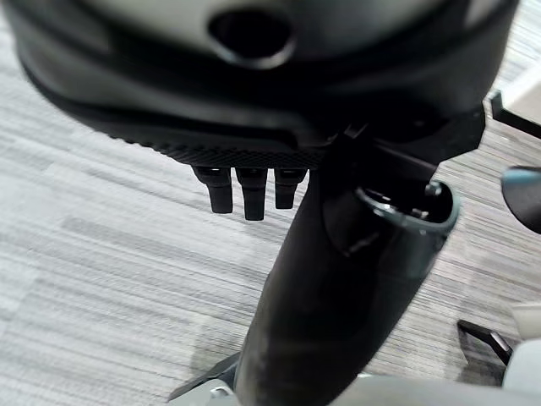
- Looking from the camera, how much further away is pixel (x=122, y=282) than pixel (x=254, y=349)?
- 40.7 centimetres
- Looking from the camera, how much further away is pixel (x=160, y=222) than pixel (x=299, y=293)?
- 47.8 centimetres
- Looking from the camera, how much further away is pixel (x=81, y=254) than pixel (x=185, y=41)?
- 47.3 centimetres
